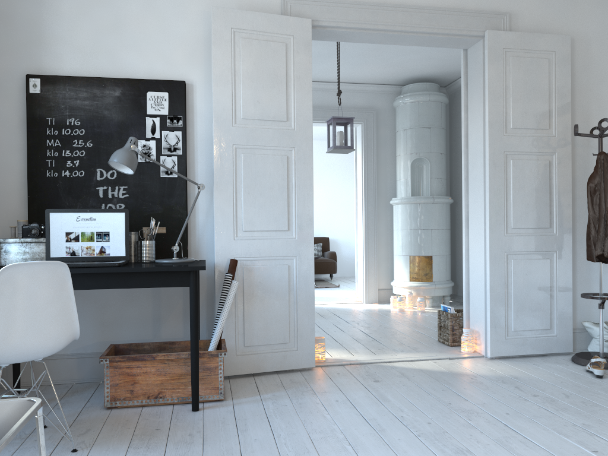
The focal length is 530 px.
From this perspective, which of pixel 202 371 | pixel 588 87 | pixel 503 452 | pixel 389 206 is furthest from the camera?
pixel 389 206

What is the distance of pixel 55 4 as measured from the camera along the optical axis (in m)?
3.28

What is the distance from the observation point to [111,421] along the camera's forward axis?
8.57ft

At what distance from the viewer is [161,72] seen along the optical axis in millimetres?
3405

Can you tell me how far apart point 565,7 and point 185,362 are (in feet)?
12.1

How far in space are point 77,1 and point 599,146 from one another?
358cm

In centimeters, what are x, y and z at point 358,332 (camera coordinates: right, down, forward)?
(50, 87, 483)

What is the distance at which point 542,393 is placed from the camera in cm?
297

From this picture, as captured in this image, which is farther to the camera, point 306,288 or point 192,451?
point 306,288

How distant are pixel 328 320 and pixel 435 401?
8.90ft

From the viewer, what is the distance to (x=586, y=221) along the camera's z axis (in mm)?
3986

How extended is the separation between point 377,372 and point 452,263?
12.7ft

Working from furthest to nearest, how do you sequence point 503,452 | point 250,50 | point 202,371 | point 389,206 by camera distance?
point 389,206 → point 250,50 → point 202,371 → point 503,452

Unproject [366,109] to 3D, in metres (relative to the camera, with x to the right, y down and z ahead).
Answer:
(0.80, -1.64, 6.75)

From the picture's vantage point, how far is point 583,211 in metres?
3.98

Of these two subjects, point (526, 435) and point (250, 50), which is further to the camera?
point (250, 50)

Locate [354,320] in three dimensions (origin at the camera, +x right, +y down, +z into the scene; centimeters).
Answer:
(53, 86, 546)

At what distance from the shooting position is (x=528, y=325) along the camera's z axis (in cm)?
381

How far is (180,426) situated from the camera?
2526 mm

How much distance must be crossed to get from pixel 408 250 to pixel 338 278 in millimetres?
4304

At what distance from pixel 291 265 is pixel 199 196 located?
76cm

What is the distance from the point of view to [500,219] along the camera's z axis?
3761 millimetres

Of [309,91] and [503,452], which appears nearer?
[503,452]
